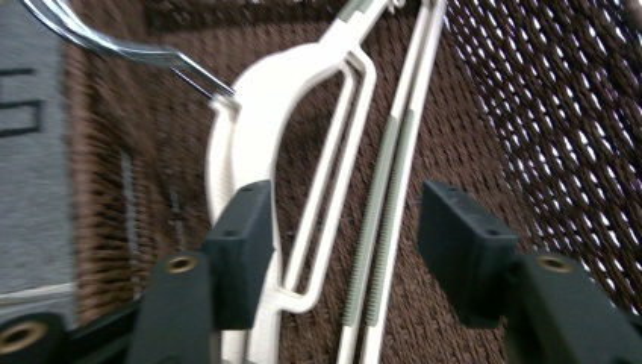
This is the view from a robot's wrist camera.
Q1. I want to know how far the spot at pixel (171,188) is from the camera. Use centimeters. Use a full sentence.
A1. From the viewpoint of this photo, the spot at pixel (171,188) is 20.8 cm away.

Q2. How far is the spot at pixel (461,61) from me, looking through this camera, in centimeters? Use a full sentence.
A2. The spot at pixel (461,61) has a depth from the camera of 28.2 cm.

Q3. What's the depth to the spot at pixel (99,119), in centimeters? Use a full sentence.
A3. The distance from the camera to the spot at pixel (99,119) is 11.1 cm.

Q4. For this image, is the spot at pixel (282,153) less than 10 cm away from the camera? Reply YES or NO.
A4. NO

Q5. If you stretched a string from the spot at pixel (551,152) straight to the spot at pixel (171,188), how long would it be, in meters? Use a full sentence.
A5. The Euclidean distance from the spot at pixel (551,152) to the spot at pixel (171,188) measures 0.254 m.

